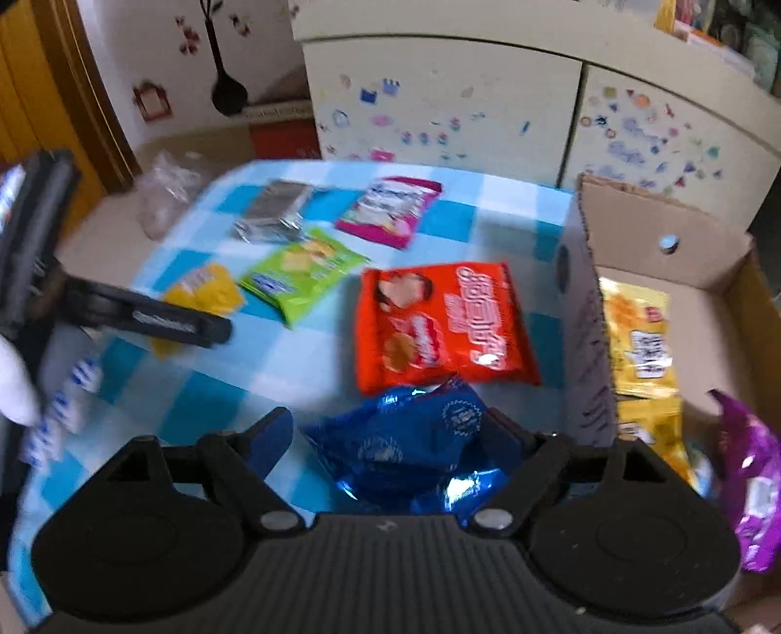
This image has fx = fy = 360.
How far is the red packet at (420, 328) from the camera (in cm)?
21.5
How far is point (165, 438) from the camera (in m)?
0.205
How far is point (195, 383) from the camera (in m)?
0.228
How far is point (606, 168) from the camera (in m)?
0.290
